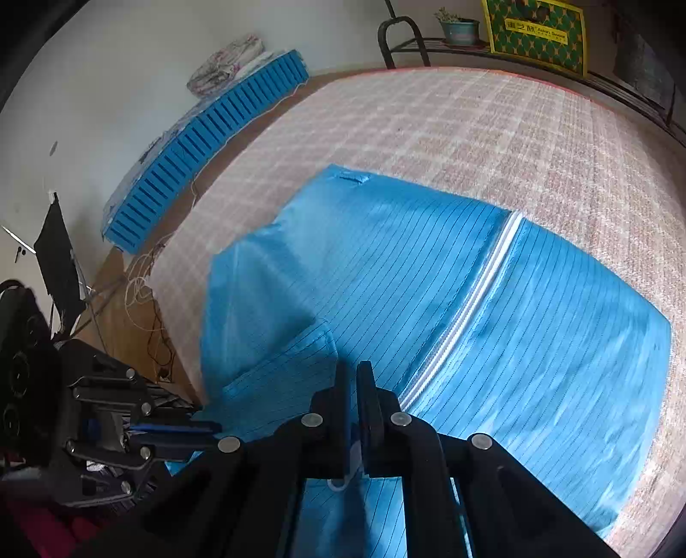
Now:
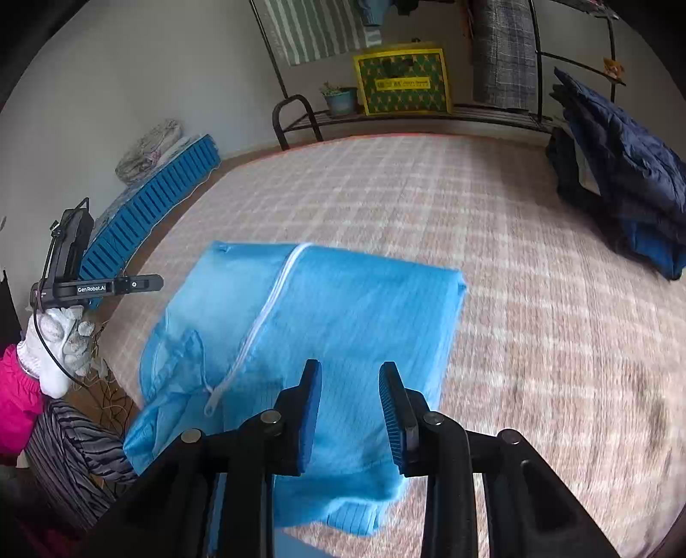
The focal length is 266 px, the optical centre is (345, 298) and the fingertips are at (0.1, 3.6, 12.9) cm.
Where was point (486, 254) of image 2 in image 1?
[677, 301]
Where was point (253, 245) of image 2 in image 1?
[397, 181]
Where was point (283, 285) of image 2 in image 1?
[494, 278]
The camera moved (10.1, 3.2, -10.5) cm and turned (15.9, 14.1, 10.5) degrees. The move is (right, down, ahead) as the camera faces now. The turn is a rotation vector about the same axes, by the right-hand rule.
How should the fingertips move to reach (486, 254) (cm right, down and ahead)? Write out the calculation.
Match in image 1: (677, 301)
Lens distortion: too large to triangulate
Depth ≈ 24.8 cm
Right of the camera ≈ 14.8 cm
Down from the camera ≈ -4.6 cm
Offset = (right, down, depth) - fingertips = (14.8, -4.6, 24.8) - (0.1, 3.6, 12.9) = (14.7, -8.2, 11.9) cm
Would closing now pinch that exact spot? no
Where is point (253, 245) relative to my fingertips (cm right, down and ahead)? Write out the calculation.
Match in image 1: (397, 181)
Lens distortion: too large to triangulate
Depth ≈ 30.7 cm
Right of the camera ≈ -11.2 cm
Down from the camera ≈ -6.5 cm
Offset = (right, down, depth) - fingertips = (-11.2, -6.5, 30.7) - (0.1, 3.6, 12.9) = (-11.3, -10.1, 17.8) cm
Would closing now pinch that exact spot? no
